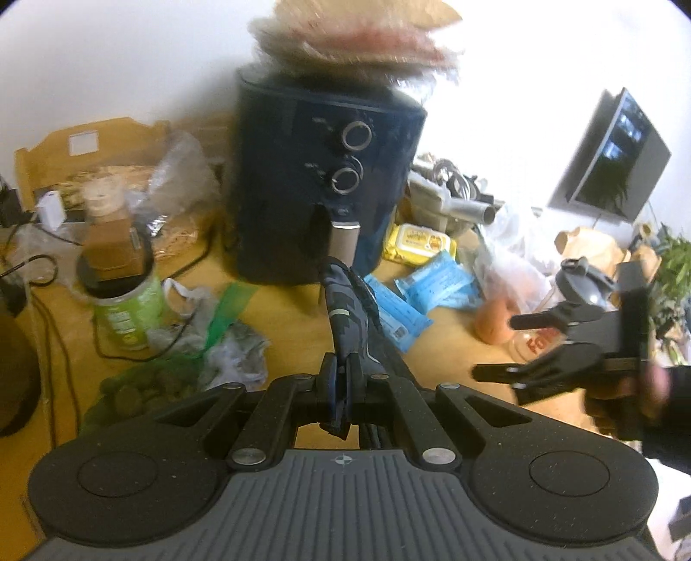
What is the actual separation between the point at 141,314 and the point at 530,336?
0.539 meters

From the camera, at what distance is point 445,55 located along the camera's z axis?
0.879ft

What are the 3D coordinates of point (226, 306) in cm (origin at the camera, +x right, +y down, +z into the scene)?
(-14.7, 2.4, 38.7)

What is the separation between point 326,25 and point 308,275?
1.084 feet

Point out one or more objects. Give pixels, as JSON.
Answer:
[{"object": "dark patterned cloth", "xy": [346, 315]}]

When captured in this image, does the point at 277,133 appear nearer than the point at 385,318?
Yes

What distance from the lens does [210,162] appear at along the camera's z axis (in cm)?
52.9

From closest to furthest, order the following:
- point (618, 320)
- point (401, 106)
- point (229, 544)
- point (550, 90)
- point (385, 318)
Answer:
point (229, 544)
point (618, 320)
point (401, 106)
point (385, 318)
point (550, 90)

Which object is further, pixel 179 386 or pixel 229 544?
pixel 179 386

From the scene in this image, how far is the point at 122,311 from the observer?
289 millimetres

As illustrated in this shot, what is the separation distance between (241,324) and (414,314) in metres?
0.252

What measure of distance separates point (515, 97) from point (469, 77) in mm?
193

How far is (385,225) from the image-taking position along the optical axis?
456 millimetres

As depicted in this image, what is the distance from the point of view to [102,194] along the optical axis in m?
0.242

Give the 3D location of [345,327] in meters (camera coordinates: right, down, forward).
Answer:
(0.001, 0.018, 0.146)

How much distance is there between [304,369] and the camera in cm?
38.8

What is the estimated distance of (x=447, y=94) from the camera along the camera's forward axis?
2.293ft

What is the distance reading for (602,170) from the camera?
91.6 centimetres
